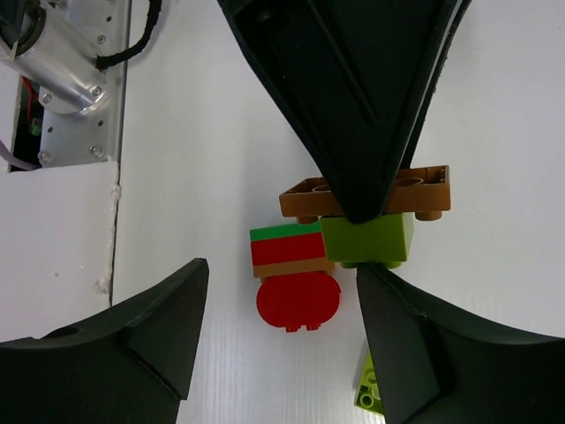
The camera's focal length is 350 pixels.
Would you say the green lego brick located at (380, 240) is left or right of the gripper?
The green lego brick located at (380, 240)? right.
